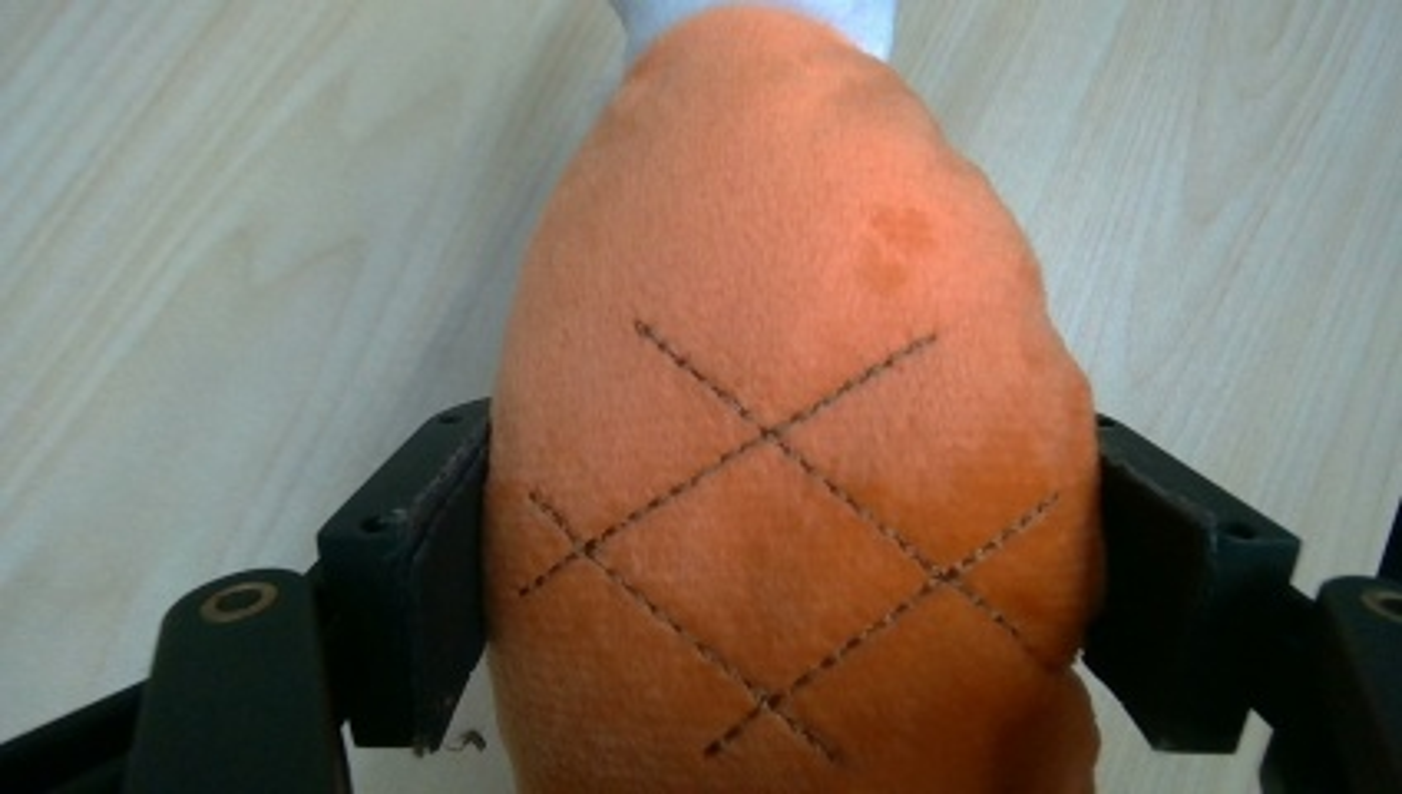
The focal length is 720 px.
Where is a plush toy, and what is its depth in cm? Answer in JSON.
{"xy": [795, 534], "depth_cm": 6.9}
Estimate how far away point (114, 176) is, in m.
0.151
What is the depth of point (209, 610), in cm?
6.3
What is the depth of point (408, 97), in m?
0.159
